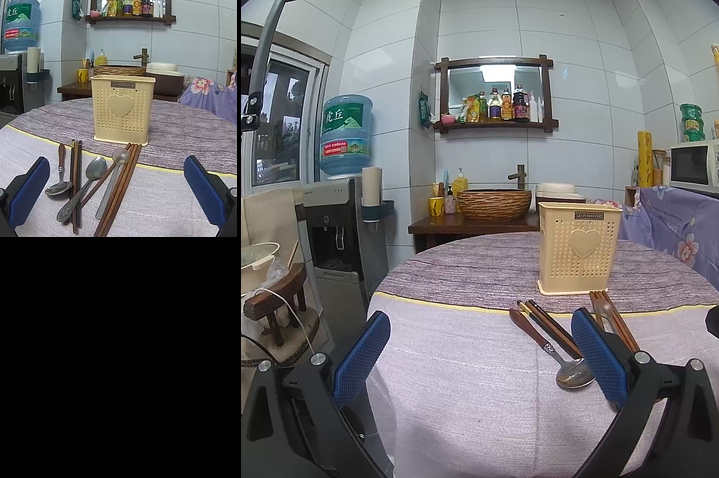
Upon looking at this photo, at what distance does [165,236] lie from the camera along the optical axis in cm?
16.4

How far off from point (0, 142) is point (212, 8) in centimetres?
164.2

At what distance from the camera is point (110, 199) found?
229 mm

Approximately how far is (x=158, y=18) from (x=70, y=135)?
1.163 metres

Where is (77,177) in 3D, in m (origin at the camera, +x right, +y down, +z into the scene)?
(-0.071, 0.103, 0.272)

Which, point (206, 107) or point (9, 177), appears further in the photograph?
point (206, 107)

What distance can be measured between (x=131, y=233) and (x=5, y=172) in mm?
251

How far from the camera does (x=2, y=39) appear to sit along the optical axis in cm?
97.9

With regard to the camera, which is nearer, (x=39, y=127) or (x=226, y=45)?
(x=39, y=127)

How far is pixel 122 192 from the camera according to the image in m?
0.246

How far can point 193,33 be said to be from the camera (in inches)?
45.48

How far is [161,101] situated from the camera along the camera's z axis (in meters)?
0.779

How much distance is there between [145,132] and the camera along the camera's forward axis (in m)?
0.381

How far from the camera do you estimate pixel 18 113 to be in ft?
3.269

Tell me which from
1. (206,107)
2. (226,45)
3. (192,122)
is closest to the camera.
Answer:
(192,122)

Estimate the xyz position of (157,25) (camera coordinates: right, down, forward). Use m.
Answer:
(0.331, -0.772, 1.205)

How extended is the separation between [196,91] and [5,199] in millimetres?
973

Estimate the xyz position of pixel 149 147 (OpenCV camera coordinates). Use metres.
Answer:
(0.073, 0.069, 0.385)

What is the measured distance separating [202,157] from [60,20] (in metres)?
1.177

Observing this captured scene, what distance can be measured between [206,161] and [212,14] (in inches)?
53.30

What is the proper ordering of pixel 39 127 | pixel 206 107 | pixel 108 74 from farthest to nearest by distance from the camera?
1. pixel 108 74
2. pixel 206 107
3. pixel 39 127

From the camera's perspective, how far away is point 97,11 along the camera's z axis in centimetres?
126.7

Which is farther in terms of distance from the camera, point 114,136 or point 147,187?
point 114,136
